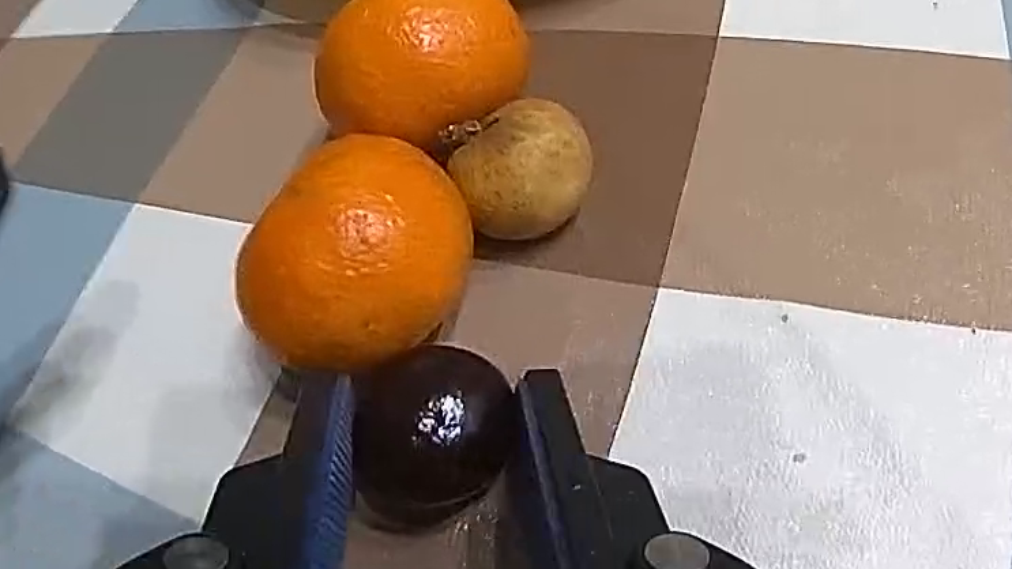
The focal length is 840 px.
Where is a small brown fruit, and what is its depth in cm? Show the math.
Location: (522, 172)
Edge pixels: (496, 113), (555, 229)
Size in the image = √((555 − 496)² + (229 − 113)²) = 130 px
Real size ≈ 2.3 cm
Depth = focal length × real size / size in the image = 840 × 2.3 / 130 = 14.9 cm
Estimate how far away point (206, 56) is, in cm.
23.6
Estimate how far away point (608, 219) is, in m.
0.15
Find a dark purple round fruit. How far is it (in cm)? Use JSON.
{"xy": [439, 418], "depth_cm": 11.7}
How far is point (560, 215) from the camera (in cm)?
14.7
